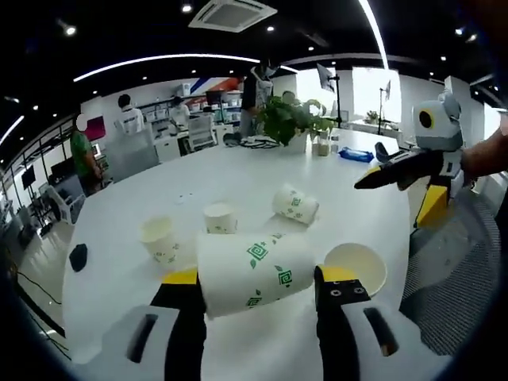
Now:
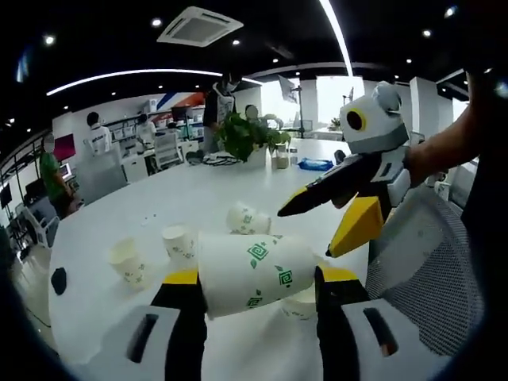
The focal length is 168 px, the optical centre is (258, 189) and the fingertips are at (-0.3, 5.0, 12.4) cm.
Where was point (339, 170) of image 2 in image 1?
[407, 157]
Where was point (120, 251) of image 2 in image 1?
[152, 229]
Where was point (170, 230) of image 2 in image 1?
[213, 208]
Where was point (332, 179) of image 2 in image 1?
[401, 164]
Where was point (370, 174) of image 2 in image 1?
[435, 168]
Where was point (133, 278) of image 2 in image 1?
[165, 258]
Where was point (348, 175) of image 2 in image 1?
[412, 163]
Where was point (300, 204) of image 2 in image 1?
[373, 181]
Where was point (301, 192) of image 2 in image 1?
[374, 171]
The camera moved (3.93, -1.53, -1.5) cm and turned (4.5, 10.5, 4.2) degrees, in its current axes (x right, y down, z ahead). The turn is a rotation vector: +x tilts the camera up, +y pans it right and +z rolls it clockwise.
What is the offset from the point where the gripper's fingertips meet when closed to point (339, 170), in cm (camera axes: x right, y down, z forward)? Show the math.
Match in image 1: (407, 157)
Lens distortion: too large to triangulate
Estimated depth ≈ 18.6 cm
Right of the camera ≈ 9.9 cm
Down from the camera ≈ -2.3 cm
From the fingertips = (right, down, depth) - fingertips = (9.9, -2.3, 18.6) - (-0.3, 5.0, 12.4) = (10.2, -7.3, 6.2) cm
Would closing now pinch that exact spot? no
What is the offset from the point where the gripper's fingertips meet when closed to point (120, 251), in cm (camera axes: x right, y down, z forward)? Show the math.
Match in image 1: (152, 229)
Lens distortion: too large to triangulate
Estimated depth ≈ 20.9 cm
Right of the camera ≈ -24.8 cm
Down from the camera ≈ 11.1 cm
From the fingertips = (right, down, depth) - fingertips = (-24.8, 11.1, 20.9) - (-0.3, 5.0, 12.4) = (-24.5, 6.1, 8.5) cm
Would closing now pinch that exact spot? no
